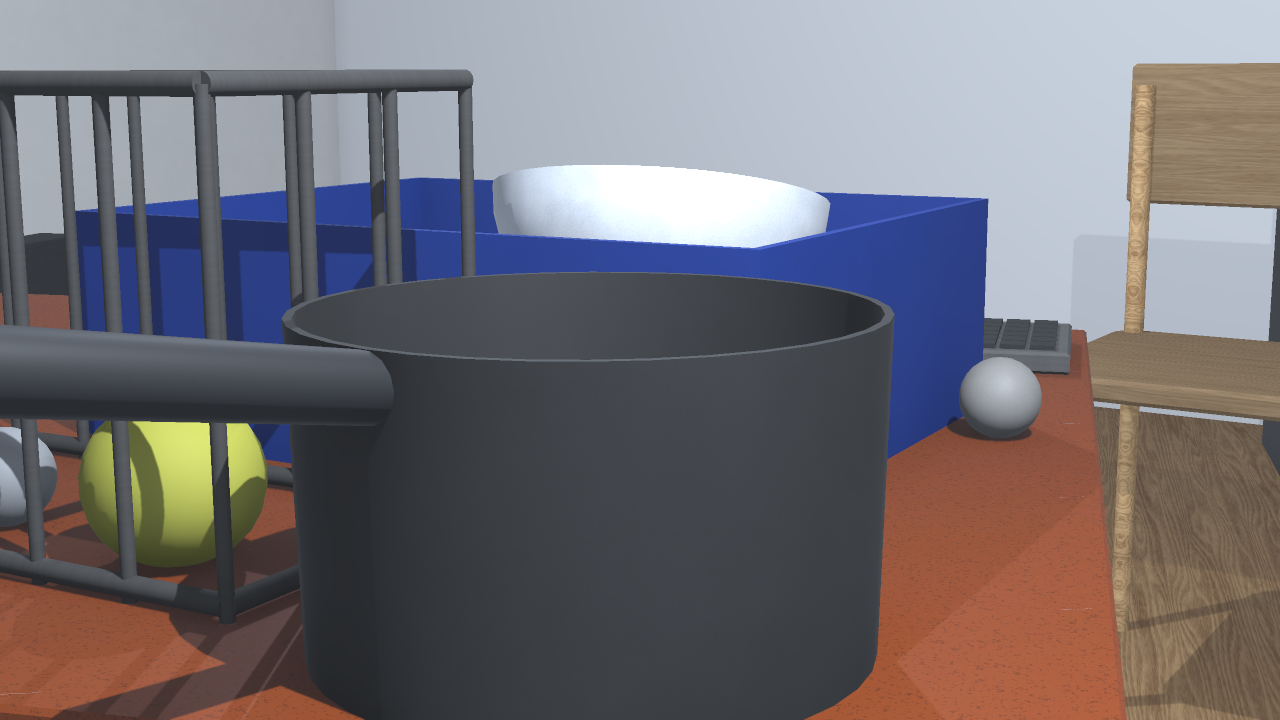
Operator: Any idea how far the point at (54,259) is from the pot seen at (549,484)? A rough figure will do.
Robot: Estimated: 3.72 m.
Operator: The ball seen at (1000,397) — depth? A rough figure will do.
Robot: I'd estimate 0.85 m.
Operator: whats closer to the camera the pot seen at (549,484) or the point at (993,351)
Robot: the pot seen at (549,484)
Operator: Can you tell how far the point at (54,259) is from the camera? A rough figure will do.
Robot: Roughly 3.90 m from the viewpoint.
